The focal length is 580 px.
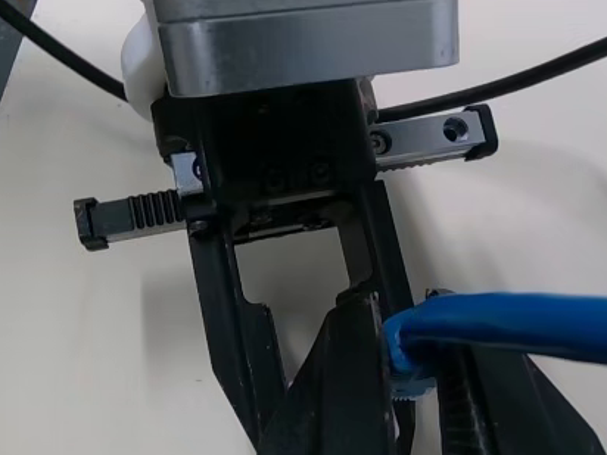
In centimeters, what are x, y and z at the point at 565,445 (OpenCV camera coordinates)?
(3.0, 2.5, 6.2)

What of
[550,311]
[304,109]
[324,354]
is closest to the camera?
[550,311]

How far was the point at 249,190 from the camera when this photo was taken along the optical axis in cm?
12.2

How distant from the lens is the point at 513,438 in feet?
0.203

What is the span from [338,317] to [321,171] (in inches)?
1.94

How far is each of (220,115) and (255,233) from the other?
33mm

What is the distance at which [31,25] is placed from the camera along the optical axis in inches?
8.96

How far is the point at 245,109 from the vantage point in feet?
0.402

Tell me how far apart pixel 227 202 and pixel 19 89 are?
0.559 feet

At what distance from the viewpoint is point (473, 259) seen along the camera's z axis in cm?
19.3

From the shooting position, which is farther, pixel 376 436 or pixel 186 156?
pixel 186 156

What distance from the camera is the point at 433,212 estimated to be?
0.206m

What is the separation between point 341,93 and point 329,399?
7.7 centimetres

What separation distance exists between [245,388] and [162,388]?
0.166 ft

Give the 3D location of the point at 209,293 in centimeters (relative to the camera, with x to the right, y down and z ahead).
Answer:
(-2.0, 1.5, 12.7)

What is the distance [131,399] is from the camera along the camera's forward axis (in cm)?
16.2

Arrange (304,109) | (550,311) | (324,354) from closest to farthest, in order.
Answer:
1. (550,311)
2. (324,354)
3. (304,109)

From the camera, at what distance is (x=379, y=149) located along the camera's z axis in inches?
5.46

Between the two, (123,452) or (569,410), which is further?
(123,452)

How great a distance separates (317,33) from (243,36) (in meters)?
0.011

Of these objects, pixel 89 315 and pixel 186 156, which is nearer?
pixel 186 156

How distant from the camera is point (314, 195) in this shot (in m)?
0.126

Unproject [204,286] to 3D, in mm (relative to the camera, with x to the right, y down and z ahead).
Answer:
(-21, 13, 128)
